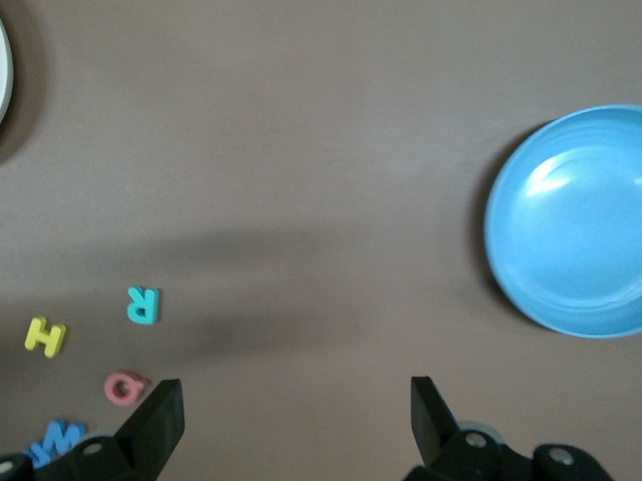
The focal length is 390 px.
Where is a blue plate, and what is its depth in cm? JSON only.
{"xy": [563, 225], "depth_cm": 34.6}
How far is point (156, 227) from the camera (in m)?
0.366
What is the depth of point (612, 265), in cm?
34.8
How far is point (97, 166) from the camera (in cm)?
36.1
